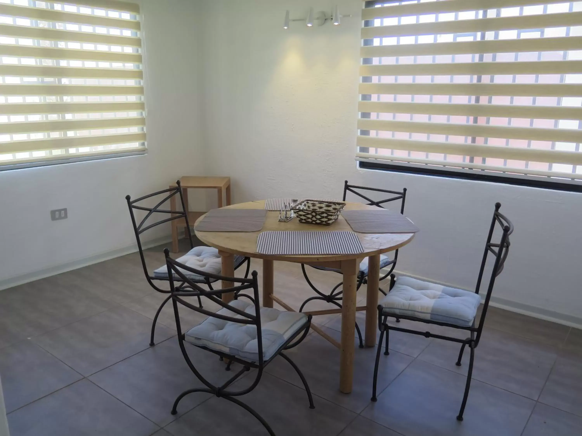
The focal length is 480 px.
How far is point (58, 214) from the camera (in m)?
3.764
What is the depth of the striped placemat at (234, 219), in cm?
260.4
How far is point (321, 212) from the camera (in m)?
2.553
